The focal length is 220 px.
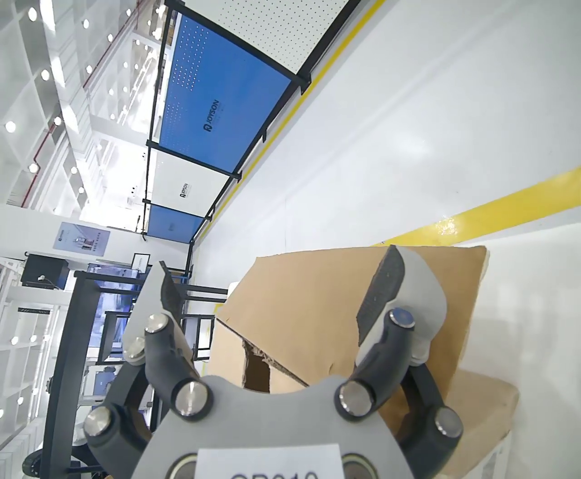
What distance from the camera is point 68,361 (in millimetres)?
677

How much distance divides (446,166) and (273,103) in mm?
1778

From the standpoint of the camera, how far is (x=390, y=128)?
1071 millimetres

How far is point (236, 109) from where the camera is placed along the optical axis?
2095 mm

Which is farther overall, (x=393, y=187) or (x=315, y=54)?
(x=315, y=54)

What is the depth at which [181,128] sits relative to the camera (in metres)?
2.25

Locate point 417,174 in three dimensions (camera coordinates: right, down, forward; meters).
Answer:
(0.580, -0.280, 0.904)

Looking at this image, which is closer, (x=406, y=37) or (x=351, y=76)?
(x=406, y=37)

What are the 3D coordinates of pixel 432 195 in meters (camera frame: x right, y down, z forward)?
(0.599, -0.180, 0.837)

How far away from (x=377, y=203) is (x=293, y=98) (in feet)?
5.16

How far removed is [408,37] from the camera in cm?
103.6

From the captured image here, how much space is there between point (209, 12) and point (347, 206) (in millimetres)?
1654

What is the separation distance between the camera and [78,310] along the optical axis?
703 millimetres

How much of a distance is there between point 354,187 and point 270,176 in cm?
105.9

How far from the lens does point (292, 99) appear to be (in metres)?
2.04

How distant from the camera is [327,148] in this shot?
4.863 ft

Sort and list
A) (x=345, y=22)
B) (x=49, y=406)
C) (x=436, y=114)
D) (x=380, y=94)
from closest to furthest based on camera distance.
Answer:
(x=49, y=406) → (x=436, y=114) → (x=380, y=94) → (x=345, y=22)

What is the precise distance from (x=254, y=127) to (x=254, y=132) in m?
0.07

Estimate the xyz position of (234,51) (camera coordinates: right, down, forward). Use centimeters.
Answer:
(-36.3, -148.9, 162.7)

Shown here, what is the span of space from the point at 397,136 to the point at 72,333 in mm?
1509

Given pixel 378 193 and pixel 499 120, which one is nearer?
pixel 499 120

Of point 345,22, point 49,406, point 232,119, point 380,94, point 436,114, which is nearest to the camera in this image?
point 49,406

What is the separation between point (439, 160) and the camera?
0.83m
